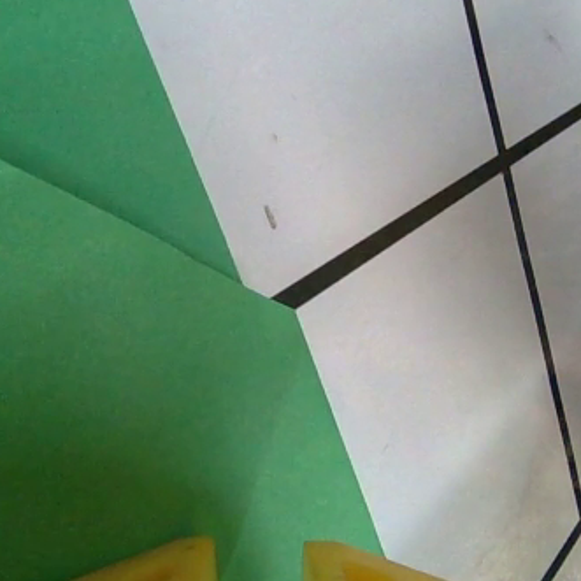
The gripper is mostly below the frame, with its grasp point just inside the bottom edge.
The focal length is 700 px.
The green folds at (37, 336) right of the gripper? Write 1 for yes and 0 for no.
0

